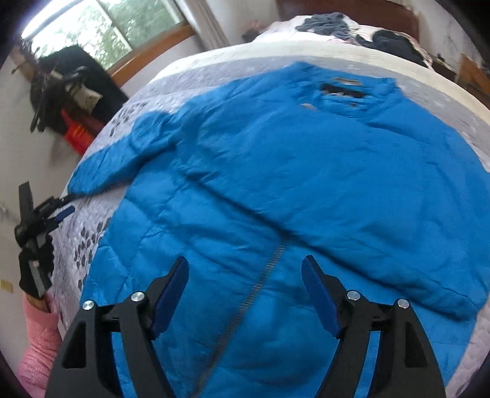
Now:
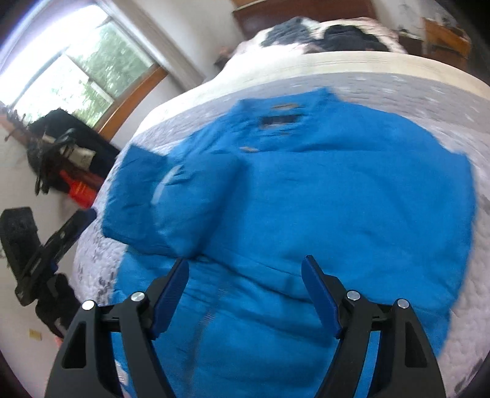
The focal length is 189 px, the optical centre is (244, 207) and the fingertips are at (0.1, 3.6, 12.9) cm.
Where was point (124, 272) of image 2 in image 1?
[118, 223]
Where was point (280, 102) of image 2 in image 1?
[344, 76]
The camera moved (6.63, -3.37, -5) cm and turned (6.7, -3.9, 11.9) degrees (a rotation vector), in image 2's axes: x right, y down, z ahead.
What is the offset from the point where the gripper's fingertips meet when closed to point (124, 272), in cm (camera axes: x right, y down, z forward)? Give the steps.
In image 1: (118, 223)
Lens distortion: too large to triangulate
Depth by eye ≈ 26.6 cm
Right of the camera ≈ -20.8 cm
Down from the camera ≈ 11.2 cm
From the fingertips = (right, down, depth) - fingertips = (-20.8, 11.2, 26.6) - (0.1, 3.6, 12.9) = (-20.9, 7.6, 13.7) cm
Would closing now pinch that exact spot? no
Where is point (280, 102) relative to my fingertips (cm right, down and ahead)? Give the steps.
In image 1: (344, 76)
Lens distortion: too large to triangulate
Depth by eye ≈ 28.0 cm
Right of the camera ≈ 6.2 cm
Down from the camera ≈ -17.8 cm
From the fingertips = (right, down, depth) - fingertips = (6.2, -17.8, 28.0) - (0.1, 3.6, 12.9) = (6.1, -21.4, 15.1) cm
Would closing now pinch that exact spot? no
